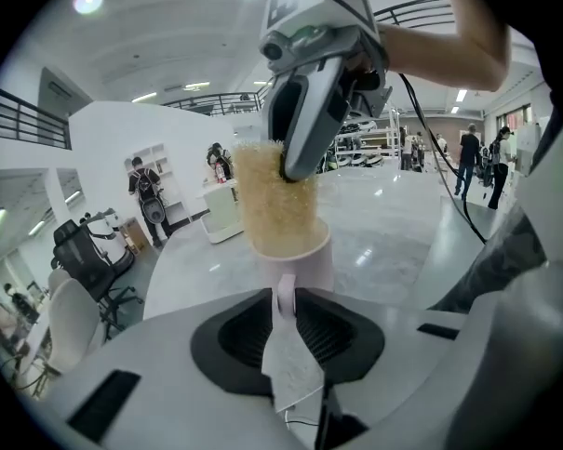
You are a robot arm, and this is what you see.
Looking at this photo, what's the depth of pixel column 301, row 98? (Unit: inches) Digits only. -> 3.3
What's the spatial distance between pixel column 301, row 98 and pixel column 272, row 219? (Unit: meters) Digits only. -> 0.101
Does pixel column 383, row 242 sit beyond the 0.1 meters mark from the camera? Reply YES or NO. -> YES.
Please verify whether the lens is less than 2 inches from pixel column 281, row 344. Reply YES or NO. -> NO.
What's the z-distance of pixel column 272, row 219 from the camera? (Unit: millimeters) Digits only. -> 120
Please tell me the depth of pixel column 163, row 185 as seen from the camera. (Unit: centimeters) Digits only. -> 230.7
